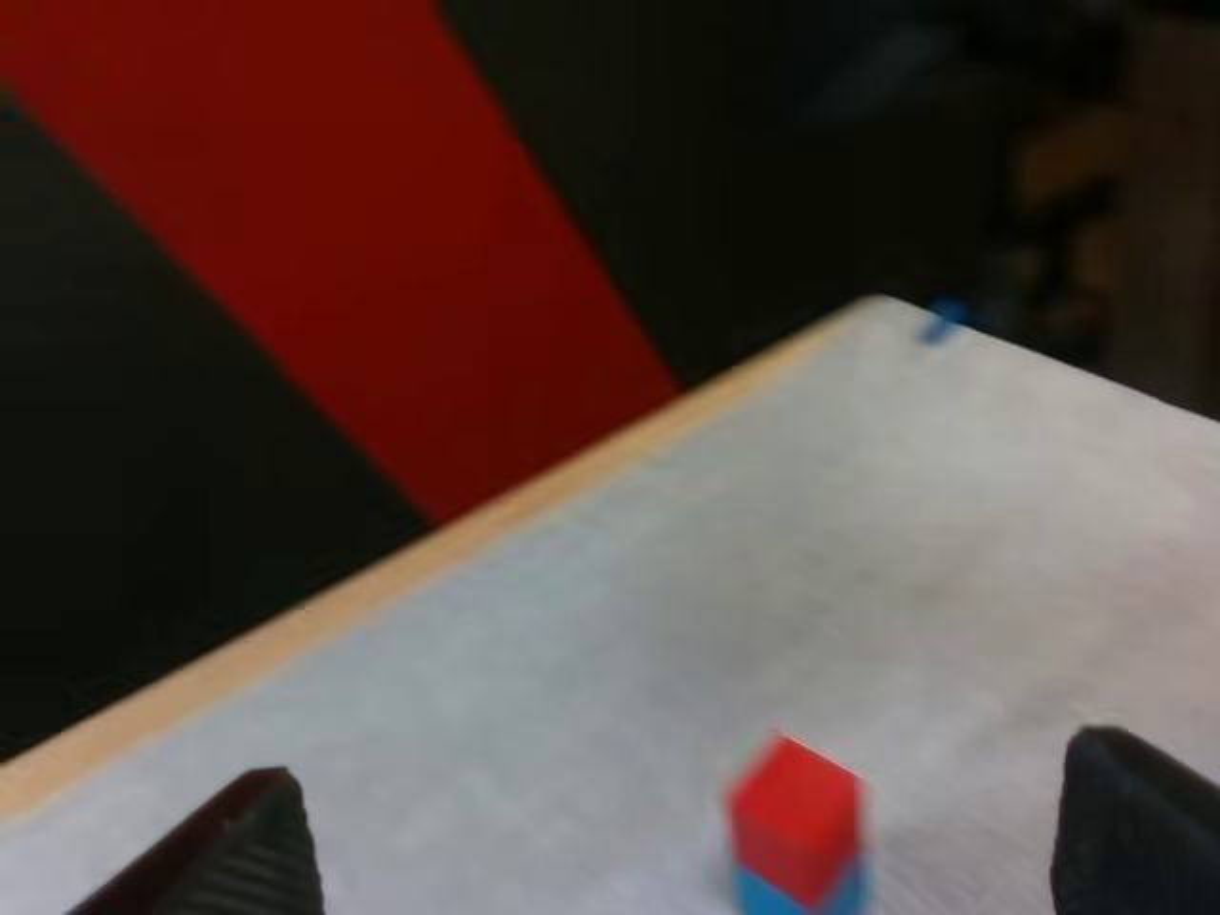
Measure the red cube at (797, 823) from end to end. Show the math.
Physical size ≈ 5.4 cm
Edge pixels: (762, 878), (836, 765)
Size in the image = √((836 - 762)² + (878 - 765)²) = 135 px
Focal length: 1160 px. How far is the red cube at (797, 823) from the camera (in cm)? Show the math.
Depth = focal length · physical size / size in the image = 1160 · 5.4 / 135 = 46.4 cm
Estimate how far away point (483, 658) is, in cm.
64.5
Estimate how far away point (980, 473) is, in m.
0.715
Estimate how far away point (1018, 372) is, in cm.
79.7
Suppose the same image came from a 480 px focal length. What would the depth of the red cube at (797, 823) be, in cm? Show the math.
Depth = focal length · physical size / size in the image = 480 · 5.4 / 135 = 19.2 cm
